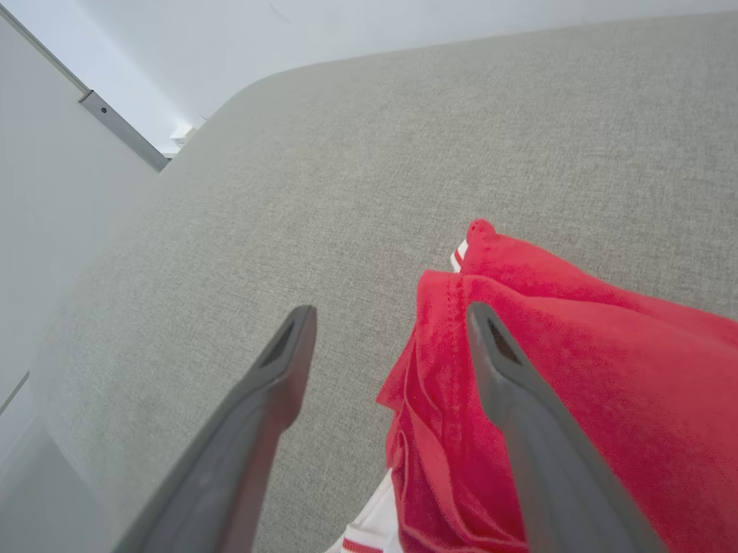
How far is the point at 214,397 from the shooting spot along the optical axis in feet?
0.81

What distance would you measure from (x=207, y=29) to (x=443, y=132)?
26.14 inches

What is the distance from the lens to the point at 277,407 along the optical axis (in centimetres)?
8.4

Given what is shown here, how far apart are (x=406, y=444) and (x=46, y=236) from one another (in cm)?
128.2

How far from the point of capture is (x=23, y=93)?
1019mm

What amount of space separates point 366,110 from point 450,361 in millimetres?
267

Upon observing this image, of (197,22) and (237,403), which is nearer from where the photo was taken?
(237,403)

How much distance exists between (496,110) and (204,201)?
11.44 inches

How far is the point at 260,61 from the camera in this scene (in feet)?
2.37

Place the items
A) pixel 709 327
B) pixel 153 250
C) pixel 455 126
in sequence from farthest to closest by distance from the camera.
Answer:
pixel 153 250, pixel 455 126, pixel 709 327

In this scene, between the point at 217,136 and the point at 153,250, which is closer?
the point at 153,250

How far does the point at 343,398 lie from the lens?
193mm

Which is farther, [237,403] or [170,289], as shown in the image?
[170,289]

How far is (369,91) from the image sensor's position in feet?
1.18

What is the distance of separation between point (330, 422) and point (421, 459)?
7.2cm

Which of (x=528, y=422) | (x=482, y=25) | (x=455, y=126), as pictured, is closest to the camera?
(x=528, y=422)

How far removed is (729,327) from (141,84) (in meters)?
1.20

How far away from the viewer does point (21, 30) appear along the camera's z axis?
1000 millimetres

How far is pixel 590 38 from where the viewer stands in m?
0.26

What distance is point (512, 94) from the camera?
25.4 cm

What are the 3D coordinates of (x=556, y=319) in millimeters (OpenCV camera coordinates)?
(61, 14, 118)

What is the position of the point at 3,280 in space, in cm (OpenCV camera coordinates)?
(-87.6, 1.1, 95.9)

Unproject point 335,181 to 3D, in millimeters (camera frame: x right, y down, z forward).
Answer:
(-24, -70, 293)
